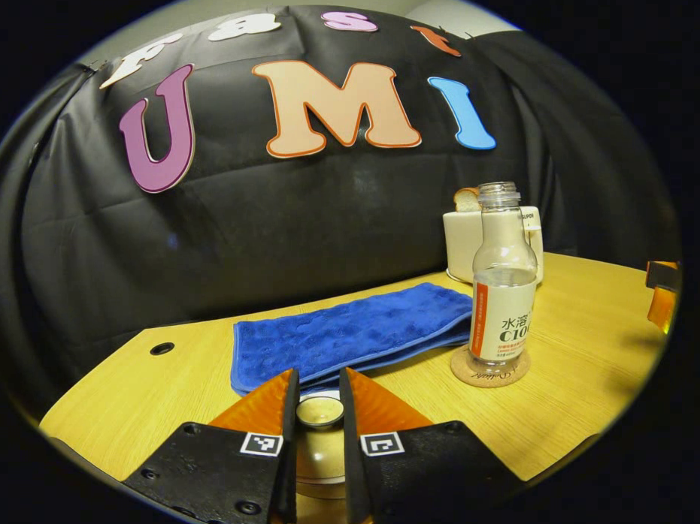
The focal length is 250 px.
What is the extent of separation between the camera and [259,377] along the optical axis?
202mm

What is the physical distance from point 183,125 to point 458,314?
0.545 m

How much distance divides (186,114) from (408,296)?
1.695 ft

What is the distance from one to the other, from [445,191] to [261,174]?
402 mm

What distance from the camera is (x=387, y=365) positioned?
0.759 feet

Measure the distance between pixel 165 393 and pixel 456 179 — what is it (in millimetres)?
706

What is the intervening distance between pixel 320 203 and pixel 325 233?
0.230 ft

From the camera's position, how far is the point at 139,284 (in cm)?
38.2

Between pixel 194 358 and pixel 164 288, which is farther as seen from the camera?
pixel 164 288

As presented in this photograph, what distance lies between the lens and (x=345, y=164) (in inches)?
17.40

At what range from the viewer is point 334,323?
29.9 centimetres

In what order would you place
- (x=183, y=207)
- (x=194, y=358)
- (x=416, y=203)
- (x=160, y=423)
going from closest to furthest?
(x=160, y=423) < (x=194, y=358) < (x=183, y=207) < (x=416, y=203)

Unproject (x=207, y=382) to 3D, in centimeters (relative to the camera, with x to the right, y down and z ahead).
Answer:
(-16.9, 16.8, 22.1)

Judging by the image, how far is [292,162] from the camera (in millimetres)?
417

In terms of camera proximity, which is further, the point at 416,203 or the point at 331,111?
the point at 416,203

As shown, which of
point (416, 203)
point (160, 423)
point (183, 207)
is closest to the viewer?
point (160, 423)

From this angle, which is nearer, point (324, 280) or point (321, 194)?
point (321, 194)

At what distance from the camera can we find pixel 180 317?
434 millimetres

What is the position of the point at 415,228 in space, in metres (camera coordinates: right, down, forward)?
(0.145, -0.084, 0.513)

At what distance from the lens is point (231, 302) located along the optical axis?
18.22 inches

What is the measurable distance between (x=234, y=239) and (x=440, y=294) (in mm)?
382

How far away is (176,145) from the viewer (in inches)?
12.64

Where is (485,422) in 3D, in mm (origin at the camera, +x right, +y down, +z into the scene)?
(111, 136, 123)
